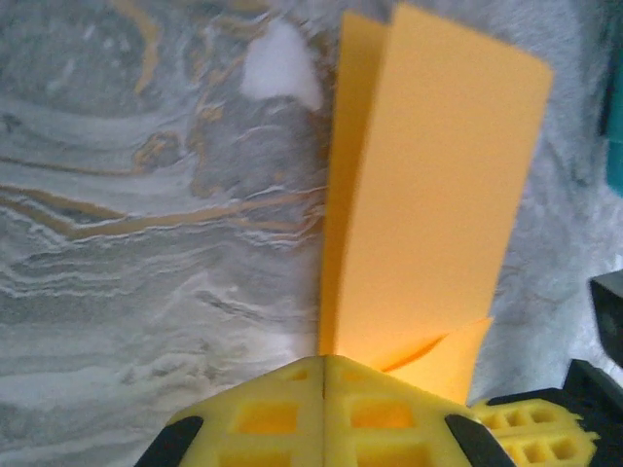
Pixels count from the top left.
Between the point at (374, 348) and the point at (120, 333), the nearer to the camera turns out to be the point at (120, 333).
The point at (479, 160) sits 14.0 centimetres from the camera.
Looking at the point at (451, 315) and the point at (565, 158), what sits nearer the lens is the point at (451, 315).
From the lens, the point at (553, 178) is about 19.5 centimetres away.
